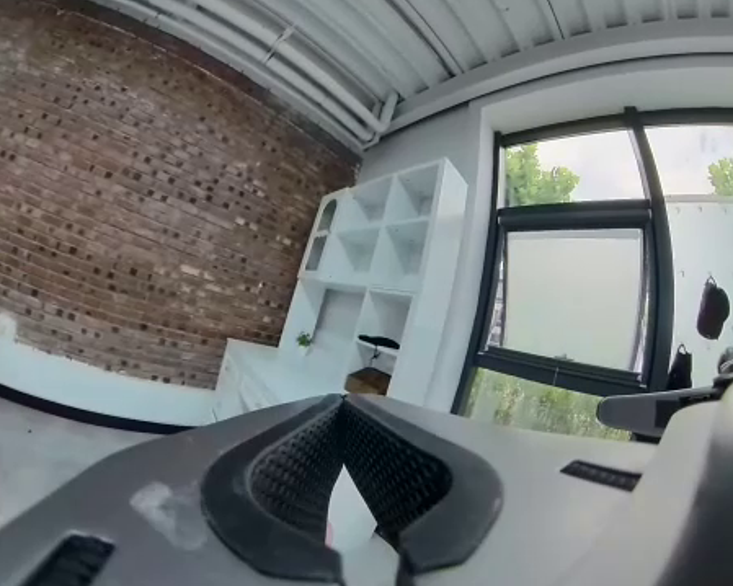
The surface at [412, 229] lies at roughly 3.8 ft from the camera.
The surface at [157, 217] lies at roughly 3.5 ft from the camera.
The surface at [524, 284] lies at roughly 4.3 ft from the camera.
